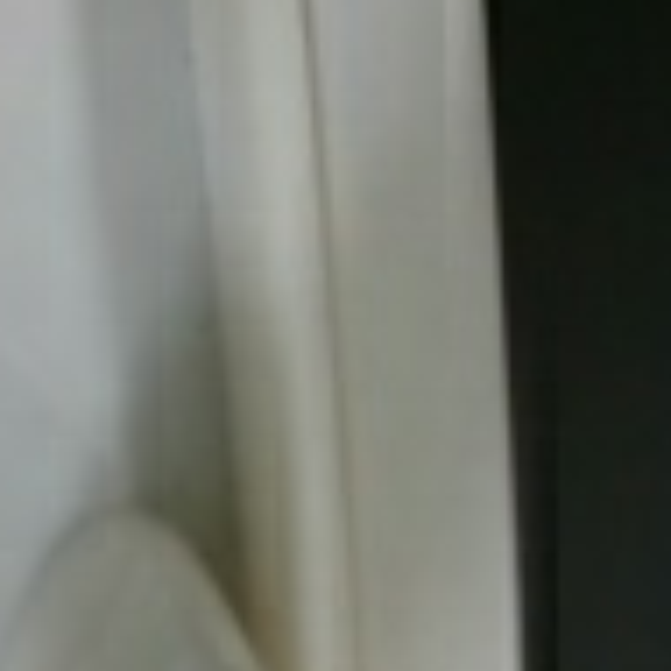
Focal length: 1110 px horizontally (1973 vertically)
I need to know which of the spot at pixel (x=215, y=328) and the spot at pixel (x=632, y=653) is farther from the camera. the spot at pixel (x=632, y=653)
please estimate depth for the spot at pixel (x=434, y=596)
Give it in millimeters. 135 mm
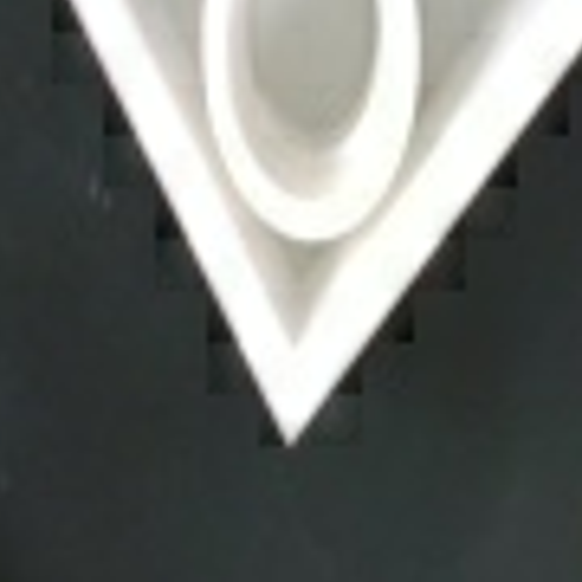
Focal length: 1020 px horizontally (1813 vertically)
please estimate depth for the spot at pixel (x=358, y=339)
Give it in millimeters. 150 mm
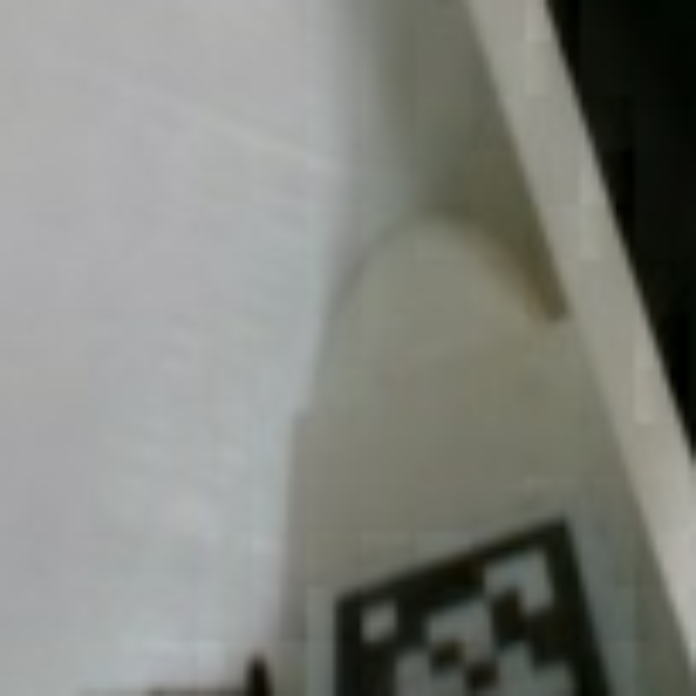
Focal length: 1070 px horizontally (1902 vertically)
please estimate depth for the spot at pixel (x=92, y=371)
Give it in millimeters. 146 mm
